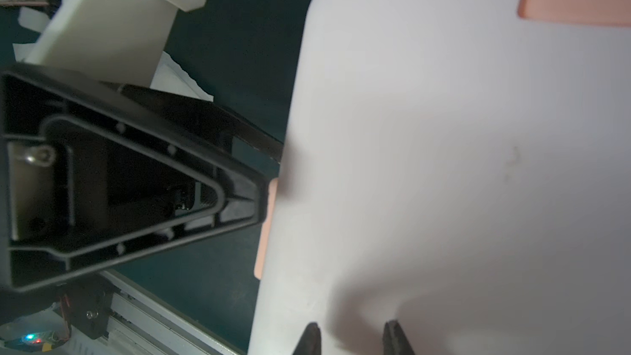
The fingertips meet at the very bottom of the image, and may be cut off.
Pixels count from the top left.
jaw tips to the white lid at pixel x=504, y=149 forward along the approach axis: 0.7 inches
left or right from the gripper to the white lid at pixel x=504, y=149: right
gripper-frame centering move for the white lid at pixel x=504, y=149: 1.8 inches to the right, then 2.3 inches up
